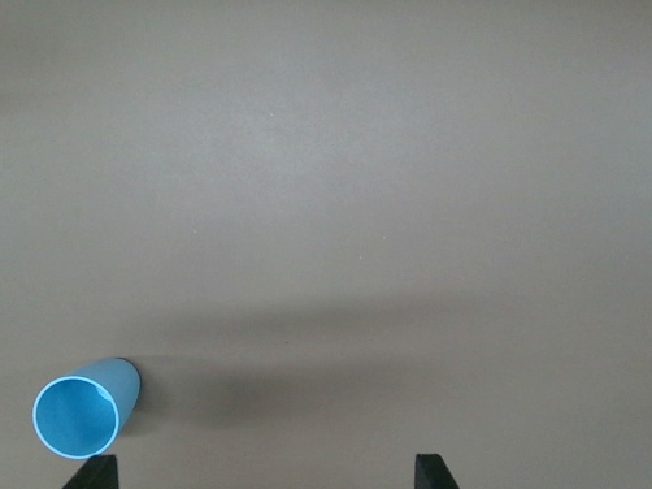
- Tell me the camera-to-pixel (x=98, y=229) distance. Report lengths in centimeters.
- 52.8 centimeters.
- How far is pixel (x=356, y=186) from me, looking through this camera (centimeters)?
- 54.1 centimeters.
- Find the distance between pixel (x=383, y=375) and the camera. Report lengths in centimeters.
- 56.2 centimeters.
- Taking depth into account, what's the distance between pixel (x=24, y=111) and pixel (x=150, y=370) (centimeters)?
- 30.4 centimeters.
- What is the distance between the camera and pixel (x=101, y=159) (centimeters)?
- 52.2 centimeters.
